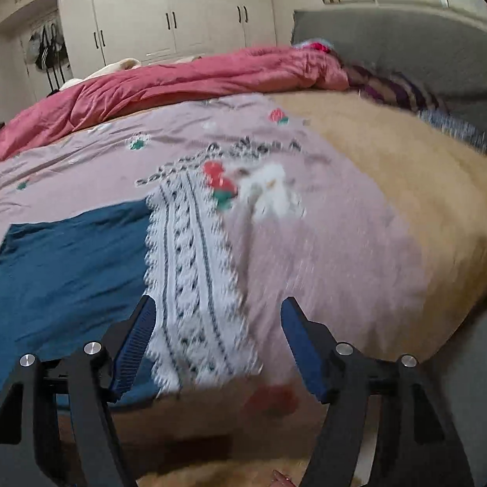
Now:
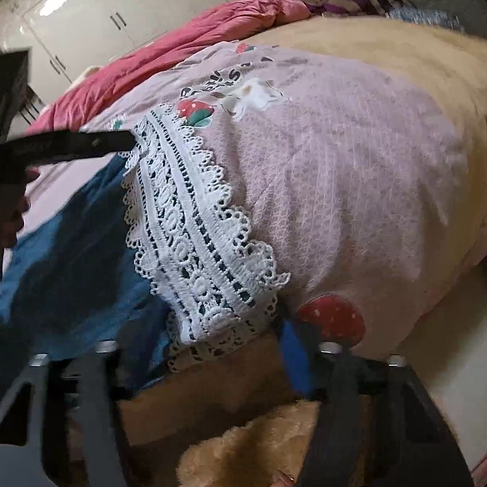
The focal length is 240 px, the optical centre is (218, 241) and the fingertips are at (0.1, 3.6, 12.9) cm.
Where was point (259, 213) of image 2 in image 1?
[251, 317]
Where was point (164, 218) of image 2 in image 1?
[181, 295]
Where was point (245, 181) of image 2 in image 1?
[247, 288]
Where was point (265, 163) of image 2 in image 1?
[265, 277]
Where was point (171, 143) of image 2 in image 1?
[199, 224]
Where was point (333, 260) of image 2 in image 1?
[292, 364]
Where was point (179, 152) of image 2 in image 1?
[205, 239]
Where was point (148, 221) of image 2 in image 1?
[165, 290]
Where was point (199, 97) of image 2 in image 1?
[227, 168]
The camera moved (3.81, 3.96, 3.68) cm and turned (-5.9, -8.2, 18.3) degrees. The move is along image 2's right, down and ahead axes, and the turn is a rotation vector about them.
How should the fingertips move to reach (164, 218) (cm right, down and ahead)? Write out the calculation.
Match in image 1: (181, 295)
Lens distortion: small
With the camera's turn undone = (181, 295) rotated by (5.9, 8.2, -18.3) degrees = (230, 273)
Shift in x = 230 − 164 = 66 px
Pixels from centre = 230 − 218 = 12 px
Depth = (focal length × move right − pixels from centre × move ahead) ÷ shift = (240 × 3.81 − 12 × 3.68) ÷ 66 = (914.4 − 44.16) ÷ 66 = 870.24 ÷ 66 = 13.2 cm
Right of the camera = (x − centre x) × depth ÷ focal length = (164 − 218) × 13.2 ÷ 240 = -3.0 cm
Down from the camera = (y − centre y) × depth ÷ focal length = (218 − 241) × 13.2 ÷ 240 = -1.3 cm
Offset = (right, down, depth) − fingertips = (-3.0, -1.3, 13.2) − (0.1, 3.6, 12.9) = (-3.1, -4.9, 0.3) cm
If I closed now, would that point be between the fingertips? no
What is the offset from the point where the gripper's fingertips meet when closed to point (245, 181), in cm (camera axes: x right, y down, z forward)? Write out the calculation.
Match in image 1: (247, 288)
Lens distortion: small
With the camera's turn undone = (247, 288) rotated by (5.9, 8.2, -18.3) degrees = (291, 247)
Shift in y = 247 − 181 = 66 px
Pixels from centre = 247 − 241 = 6 px
Depth = (focal length × move down − pixels from centre × move ahead) ÷ shift = (240 × 3.96 − 6 × 3.68) ÷ 66 = (950.4 − 22.08) ÷ 66 = 928.32 ÷ 66 = 14.1 cm
Right of the camera = (x − centre x) × depth ÷ focal length = (245 − 218) × 14.1 ÷ 240 = 1.6 cm
Down from the camera = (y − centre y) × depth ÷ focal length = (181 − 241) × 14.1 ÷ 240 = -3.5 cm
Offset = (right, down, depth) − fingertips = (1.6, -3.5, 14.1) − (0.1, 3.6, 12.9) = (1.5, -7.1, 1.2) cm
If I closed now, would that point be between the fingertips? no
